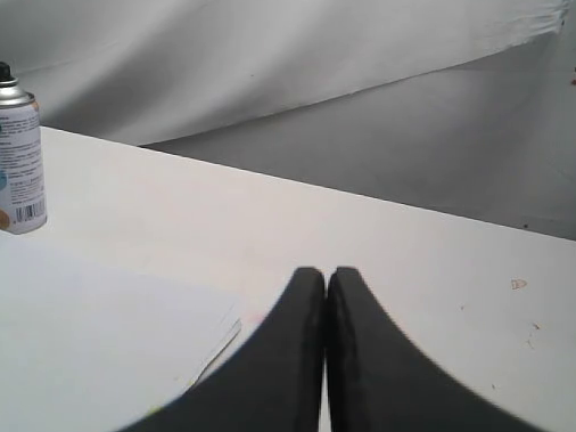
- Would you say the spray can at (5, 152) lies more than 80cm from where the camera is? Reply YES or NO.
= NO
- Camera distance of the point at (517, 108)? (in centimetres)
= 86.9
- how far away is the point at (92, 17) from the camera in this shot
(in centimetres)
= 100.4
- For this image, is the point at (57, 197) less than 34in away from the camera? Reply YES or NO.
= YES
